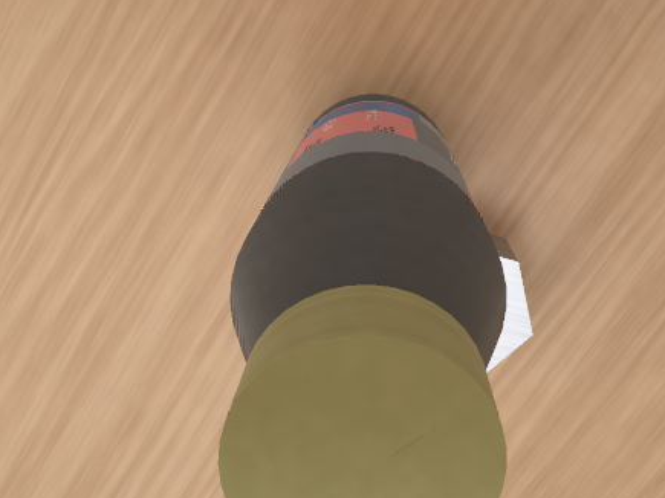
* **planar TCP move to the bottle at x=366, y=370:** left: 0.2 cm / up: 1.5 cm
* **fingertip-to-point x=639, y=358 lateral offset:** right: 8.1 cm
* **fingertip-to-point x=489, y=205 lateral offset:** right: 3.2 cm
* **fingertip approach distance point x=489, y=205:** 12.8 cm
